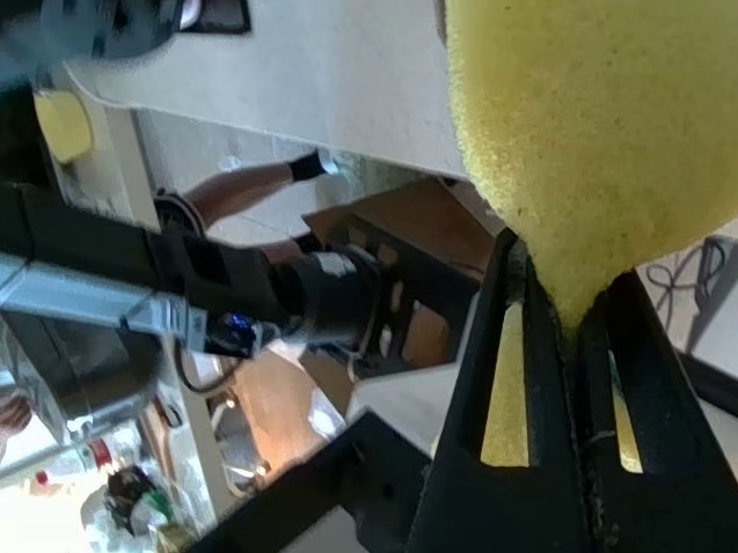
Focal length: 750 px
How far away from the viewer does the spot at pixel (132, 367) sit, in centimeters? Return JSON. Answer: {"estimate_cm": 138.5}
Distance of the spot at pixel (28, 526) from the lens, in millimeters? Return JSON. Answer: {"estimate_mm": 3761}
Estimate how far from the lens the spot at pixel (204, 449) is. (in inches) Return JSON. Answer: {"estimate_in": 59.5}
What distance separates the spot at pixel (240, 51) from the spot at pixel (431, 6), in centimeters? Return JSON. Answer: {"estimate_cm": 31.2}
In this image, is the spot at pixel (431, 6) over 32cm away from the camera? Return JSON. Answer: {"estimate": true}
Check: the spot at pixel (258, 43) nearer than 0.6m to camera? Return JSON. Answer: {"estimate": false}
